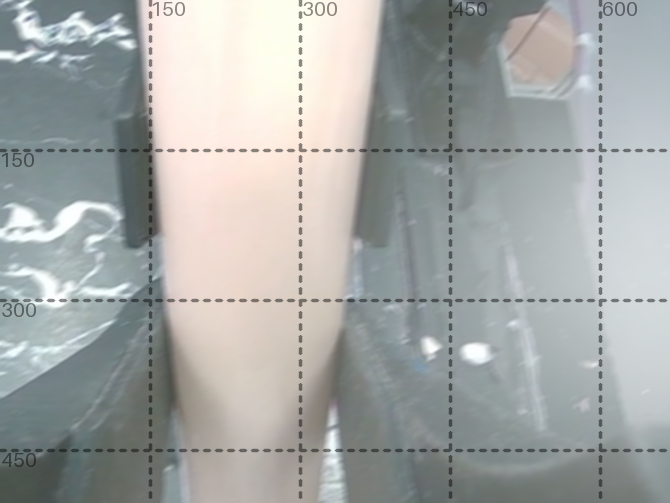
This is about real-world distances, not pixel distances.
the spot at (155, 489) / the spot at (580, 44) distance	0.49 meters.
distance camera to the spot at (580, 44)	0.52 meters.
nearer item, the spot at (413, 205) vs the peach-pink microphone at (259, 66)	The peach-pink microphone at (259, 66).
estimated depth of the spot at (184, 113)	0.10 meters.
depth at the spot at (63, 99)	0.41 meters.
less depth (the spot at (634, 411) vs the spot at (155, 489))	The spot at (155, 489).
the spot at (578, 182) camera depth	0.48 meters.
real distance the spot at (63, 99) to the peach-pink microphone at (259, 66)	0.36 meters.
